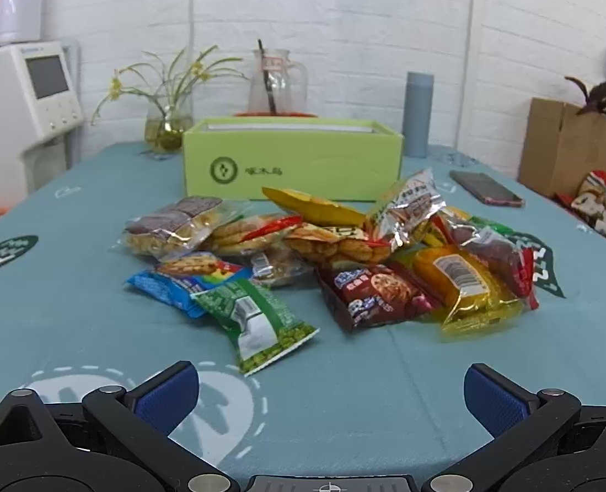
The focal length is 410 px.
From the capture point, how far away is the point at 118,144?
91.0cm

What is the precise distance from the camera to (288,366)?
252mm

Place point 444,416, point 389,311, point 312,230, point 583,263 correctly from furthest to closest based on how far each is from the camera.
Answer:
1. point 583,263
2. point 312,230
3. point 389,311
4. point 444,416

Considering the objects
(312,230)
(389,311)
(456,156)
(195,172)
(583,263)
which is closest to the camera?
(389,311)

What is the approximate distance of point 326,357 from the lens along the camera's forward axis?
26.1 centimetres

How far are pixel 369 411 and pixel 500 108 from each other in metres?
1.006

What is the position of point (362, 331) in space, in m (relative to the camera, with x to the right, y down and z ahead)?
(0.042, 0.061, 0.285)

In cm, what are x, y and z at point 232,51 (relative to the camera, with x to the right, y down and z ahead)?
(-16.9, -45.2, 87.3)

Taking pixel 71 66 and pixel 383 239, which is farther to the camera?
pixel 71 66

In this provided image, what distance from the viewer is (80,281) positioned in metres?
0.335

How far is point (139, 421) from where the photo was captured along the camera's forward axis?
7.9cm

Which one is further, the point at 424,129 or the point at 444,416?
the point at 424,129

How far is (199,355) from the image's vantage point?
0.257m

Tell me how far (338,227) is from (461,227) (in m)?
0.107

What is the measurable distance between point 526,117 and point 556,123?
13.0 centimetres

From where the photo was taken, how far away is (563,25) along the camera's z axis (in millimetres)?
861

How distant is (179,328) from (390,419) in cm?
15.9

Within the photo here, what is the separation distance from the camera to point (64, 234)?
1.396 feet

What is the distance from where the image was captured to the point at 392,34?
0.877 metres

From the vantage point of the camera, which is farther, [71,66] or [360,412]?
[71,66]

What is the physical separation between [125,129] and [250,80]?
0.342 metres

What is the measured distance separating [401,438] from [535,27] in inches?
44.16

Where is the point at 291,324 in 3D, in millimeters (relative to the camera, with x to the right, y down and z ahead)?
(-7, 50, 262)
